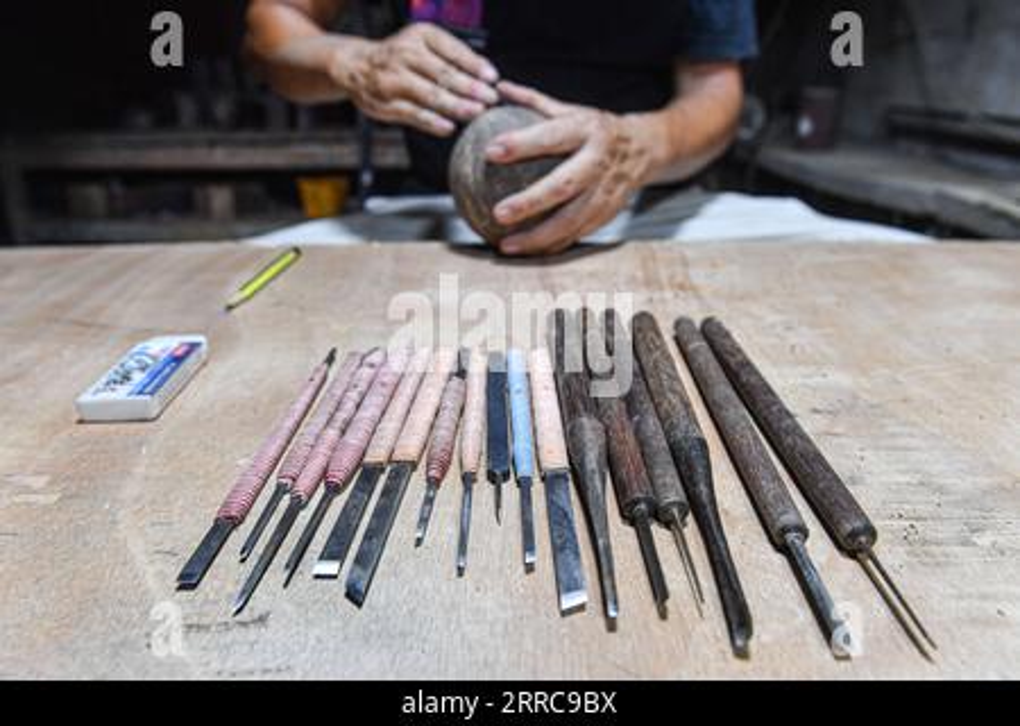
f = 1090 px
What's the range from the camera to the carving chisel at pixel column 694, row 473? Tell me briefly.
I'd say 49 cm.
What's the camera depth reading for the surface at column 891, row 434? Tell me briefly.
I'd estimate 55 cm.
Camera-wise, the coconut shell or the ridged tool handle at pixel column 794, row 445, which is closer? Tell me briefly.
The ridged tool handle is nearer.
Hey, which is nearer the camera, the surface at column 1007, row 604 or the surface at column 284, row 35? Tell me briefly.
The surface at column 1007, row 604, it seems.
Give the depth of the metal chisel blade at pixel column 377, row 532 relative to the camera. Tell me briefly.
It's roughly 48 cm from the lens.
